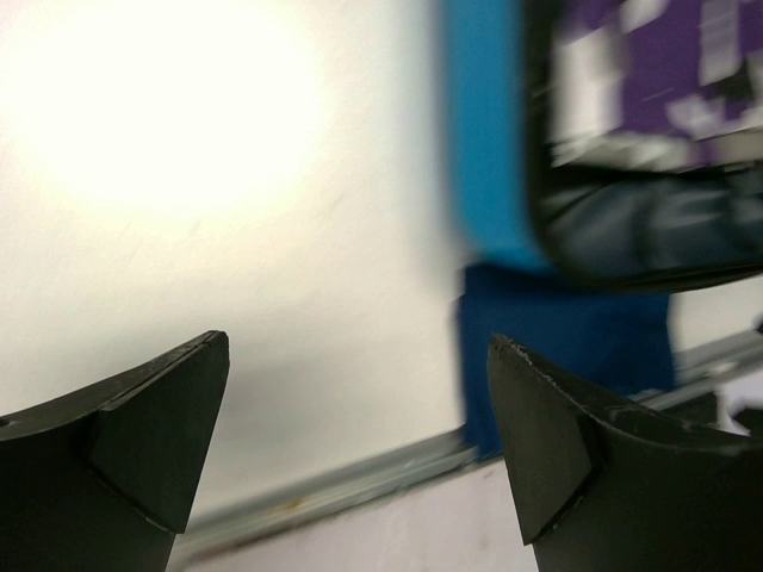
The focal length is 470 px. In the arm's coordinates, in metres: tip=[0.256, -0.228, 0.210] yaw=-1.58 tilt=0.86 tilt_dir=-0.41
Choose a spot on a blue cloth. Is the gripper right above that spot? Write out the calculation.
Blue cloth: at (608, 339)
Going straight down, the gripper lands at: (251, 286)
Error right in the picture ≈ 0.326 m
Error up in the picture ≈ -0.062 m
Picture right, in the arm's axes = (cos(yaw), sin(yaw)) = (cos(-1.58), sin(-1.58)) = (-0.009, -1.000)
Picture up, in the arm's axes = (-sin(yaw), cos(yaw)) = (1.000, -0.009)
Move = error right × picture right + error up × picture up = 0.326 × (-0.009, -1.000) + (-0.062) × (1.000, -0.009) = (-0.065, -0.325) m
New position = tip + move = (0.256, -0.228) + (-0.065, -0.325) = (0.191, -0.553) m
Distance to move = √((-0.065)² + (-0.325)²) = 0.331 m
Lined up (within 0.02 m)? 0.331 ≥ 0.02, so no
